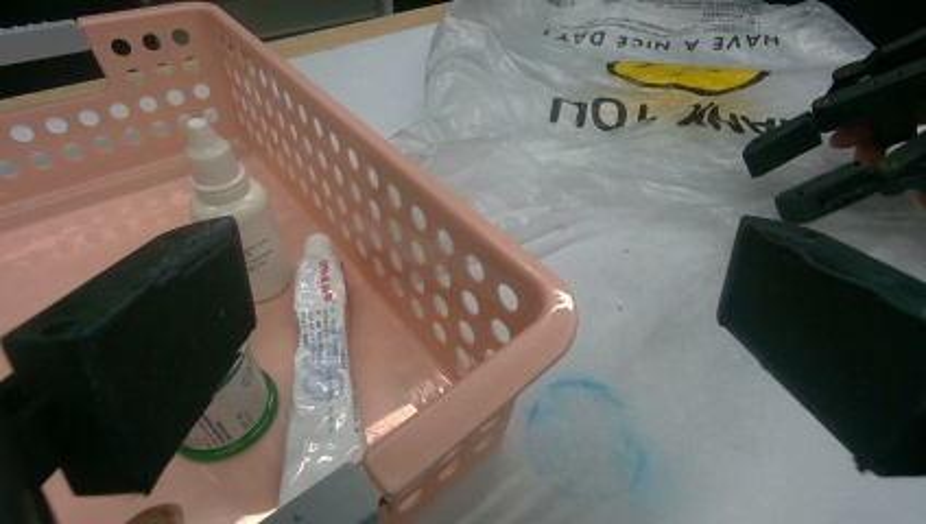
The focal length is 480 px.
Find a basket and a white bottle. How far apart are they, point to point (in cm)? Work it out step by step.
Basket: pixel (461, 311), depth ≈ 16.6 cm
White bottle: pixel (230, 195), depth ≈ 18.4 cm
Difference in the image plane ≈ 10.0 cm
Depth difference = 18.4 - 16.6 = 1.8 cm
Distance = √(difference in the image plane² + depth difference²) = √(10.0² + 1.8²) = 10.2 cm
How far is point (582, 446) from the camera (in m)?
0.179
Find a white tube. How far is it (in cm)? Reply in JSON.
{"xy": [326, 442], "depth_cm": 16.4}
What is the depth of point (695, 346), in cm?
21.2
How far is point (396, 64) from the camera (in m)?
0.414
